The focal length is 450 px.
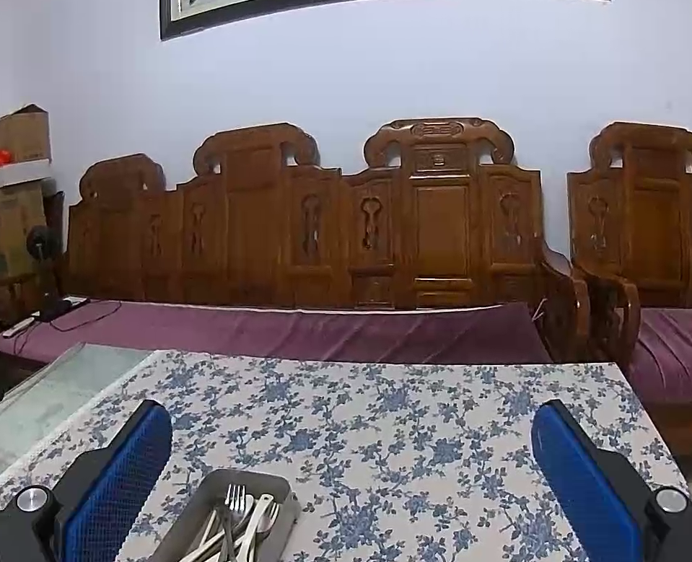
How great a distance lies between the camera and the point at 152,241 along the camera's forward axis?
70.28 inches

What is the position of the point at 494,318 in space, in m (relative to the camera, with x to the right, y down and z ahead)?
(0.471, 0.119, 1.352)

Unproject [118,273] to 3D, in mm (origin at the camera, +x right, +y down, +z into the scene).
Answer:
(-1036, -37, 1840)

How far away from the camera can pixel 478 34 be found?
134.9cm

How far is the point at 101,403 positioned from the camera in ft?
2.630

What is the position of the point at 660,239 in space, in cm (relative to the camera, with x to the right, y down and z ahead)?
(111.7, -14.8, 128.9)

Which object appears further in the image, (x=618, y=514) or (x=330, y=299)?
(x=330, y=299)

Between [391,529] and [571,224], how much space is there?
49.83 inches

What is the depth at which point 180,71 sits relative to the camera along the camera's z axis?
164.5 cm

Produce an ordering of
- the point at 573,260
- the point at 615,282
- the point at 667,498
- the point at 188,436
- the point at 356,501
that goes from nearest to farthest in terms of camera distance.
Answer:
the point at 667,498
the point at 356,501
the point at 188,436
the point at 615,282
the point at 573,260

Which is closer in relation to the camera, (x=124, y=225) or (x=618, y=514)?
(x=618, y=514)

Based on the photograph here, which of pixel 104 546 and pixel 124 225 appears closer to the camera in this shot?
pixel 104 546

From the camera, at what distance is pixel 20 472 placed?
57.0cm

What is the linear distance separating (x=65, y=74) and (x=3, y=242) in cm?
91.8

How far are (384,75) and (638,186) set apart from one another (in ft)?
3.273

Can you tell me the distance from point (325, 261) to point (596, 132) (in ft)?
3.588

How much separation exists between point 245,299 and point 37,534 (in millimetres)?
1653

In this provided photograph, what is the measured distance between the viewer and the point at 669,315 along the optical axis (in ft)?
3.955

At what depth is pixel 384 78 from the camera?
147.6cm

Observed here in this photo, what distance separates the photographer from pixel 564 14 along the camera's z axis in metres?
1.243

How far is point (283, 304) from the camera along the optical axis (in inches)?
64.58

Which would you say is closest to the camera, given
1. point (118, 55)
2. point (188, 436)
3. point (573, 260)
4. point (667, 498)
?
point (667, 498)

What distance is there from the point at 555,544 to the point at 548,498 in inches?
3.24
